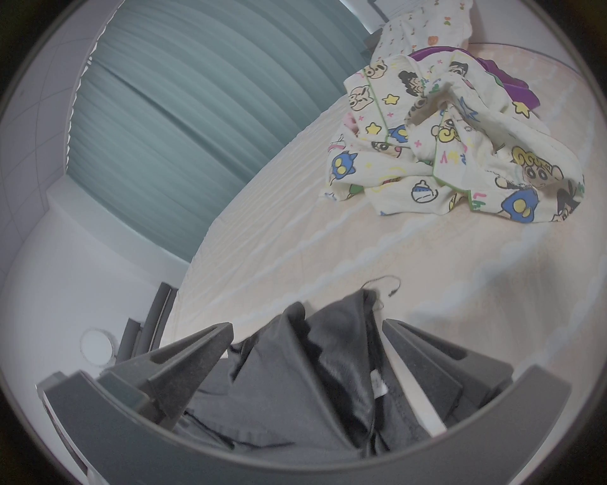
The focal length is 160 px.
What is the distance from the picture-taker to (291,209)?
0.351 meters

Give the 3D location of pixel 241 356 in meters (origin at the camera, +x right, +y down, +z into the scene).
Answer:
(-0.089, 0.161, 0.196)

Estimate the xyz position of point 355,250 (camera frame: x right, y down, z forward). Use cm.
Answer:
(5.9, 0.9, 18.0)

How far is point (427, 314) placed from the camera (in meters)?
0.100

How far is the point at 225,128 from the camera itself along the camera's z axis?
3.730 ft

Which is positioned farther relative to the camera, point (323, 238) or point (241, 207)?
point (241, 207)

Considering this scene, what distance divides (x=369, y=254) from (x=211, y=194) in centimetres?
181.1

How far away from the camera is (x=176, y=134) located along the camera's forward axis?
1087 millimetres

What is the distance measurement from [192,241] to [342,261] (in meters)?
2.414

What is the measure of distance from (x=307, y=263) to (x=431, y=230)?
0.504 ft

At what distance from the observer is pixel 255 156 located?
1.330 meters

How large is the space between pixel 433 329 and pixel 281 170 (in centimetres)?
67.5

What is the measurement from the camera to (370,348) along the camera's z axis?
0.365 ft

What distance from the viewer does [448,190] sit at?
0.367 feet

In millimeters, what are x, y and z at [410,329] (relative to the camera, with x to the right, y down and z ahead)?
(54, 44, 68)

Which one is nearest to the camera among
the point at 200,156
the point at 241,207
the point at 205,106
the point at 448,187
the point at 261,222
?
the point at 448,187

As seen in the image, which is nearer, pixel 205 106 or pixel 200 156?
pixel 205 106

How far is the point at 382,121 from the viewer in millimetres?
174

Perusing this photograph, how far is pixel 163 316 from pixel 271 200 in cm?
224.9

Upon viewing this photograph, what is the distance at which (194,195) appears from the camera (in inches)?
60.89

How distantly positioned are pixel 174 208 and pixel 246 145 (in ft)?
3.902

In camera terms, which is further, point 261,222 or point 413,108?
point 261,222

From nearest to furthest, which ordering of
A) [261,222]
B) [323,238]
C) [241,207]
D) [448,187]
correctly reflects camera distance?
[448,187], [323,238], [261,222], [241,207]
